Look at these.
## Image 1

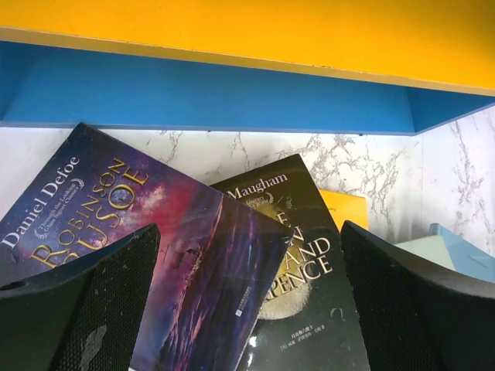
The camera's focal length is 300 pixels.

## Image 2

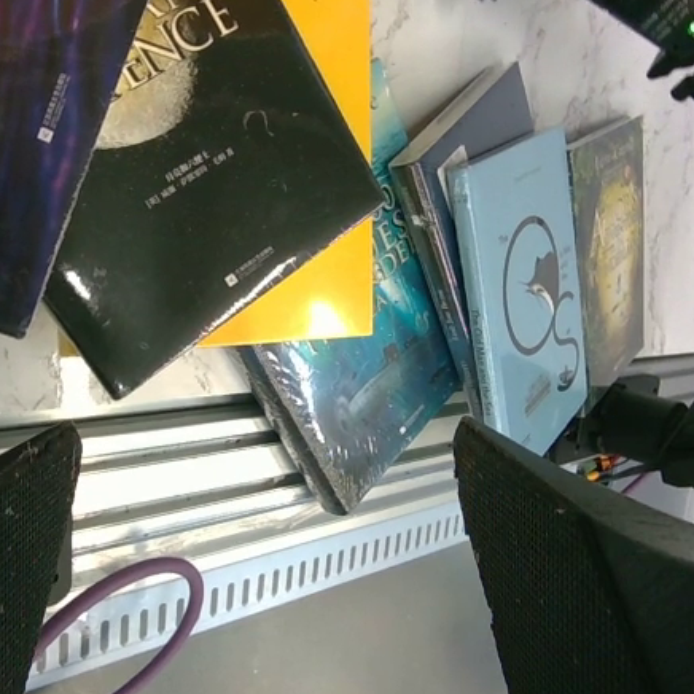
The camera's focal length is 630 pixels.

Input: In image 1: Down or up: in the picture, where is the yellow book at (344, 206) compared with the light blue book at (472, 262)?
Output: up
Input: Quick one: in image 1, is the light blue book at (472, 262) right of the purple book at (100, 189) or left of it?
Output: right
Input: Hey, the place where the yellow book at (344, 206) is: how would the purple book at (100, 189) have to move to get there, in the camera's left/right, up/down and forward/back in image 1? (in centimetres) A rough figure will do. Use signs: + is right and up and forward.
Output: [+24, -2, +9]
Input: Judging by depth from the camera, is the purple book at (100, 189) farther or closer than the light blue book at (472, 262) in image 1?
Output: closer
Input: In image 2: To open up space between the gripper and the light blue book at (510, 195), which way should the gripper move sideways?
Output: left
